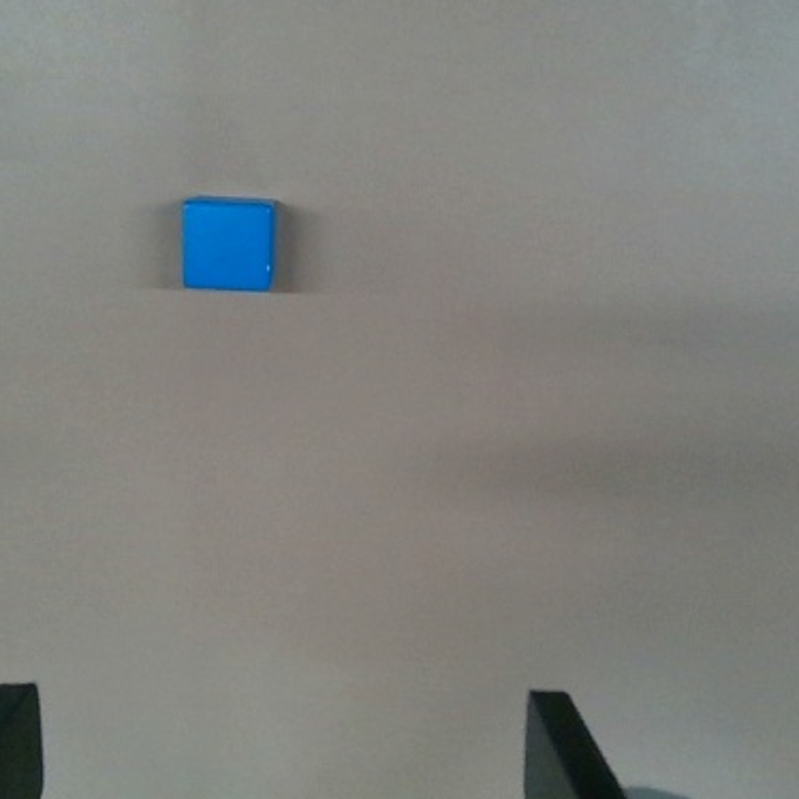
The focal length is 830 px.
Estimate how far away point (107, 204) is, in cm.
50.7
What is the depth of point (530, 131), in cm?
49.7
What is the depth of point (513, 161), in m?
0.50
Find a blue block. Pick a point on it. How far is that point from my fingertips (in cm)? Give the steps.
Where the fingertips would meet: pixel (292, 708), depth ≈ 16.4 cm
Blue block: pixel (229, 231), depth ≈ 47.1 cm
Forward = object depth − fingertip depth = 47.1 − 16.4 = 30.7 cm
Right of the fingertips ≈ -5.6 cm
Down from the fingertips ≈ -16.0 cm
Straight-line distance = √(forward² + right² + down²) = √(30.7² + (-5.6)² + (-16.0)²) = 35.1 cm
